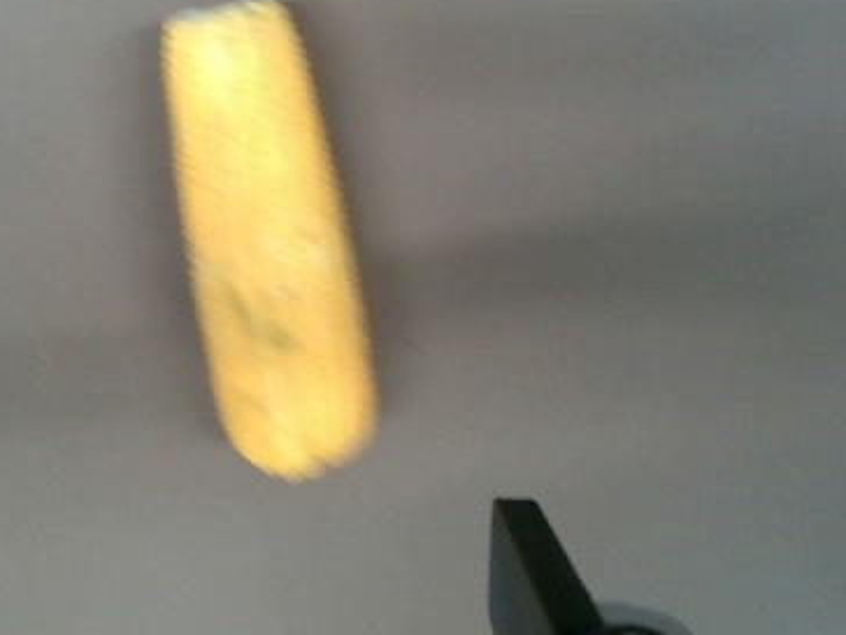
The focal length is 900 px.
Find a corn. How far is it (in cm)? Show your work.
Pixel: (280, 315)
Edges: (227, 7), (308, 477)
Size in the image = sqrt((308 - 227)^2 + (477 - 7)^2) = 477 px
Actual size ≈ 15.2 cm
Distance = focal length * actual size / size in the image = 900 * 15.2 / 477 = 28.7 cm
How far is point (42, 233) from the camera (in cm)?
31.1
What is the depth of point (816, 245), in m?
0.313
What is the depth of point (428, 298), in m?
0.318
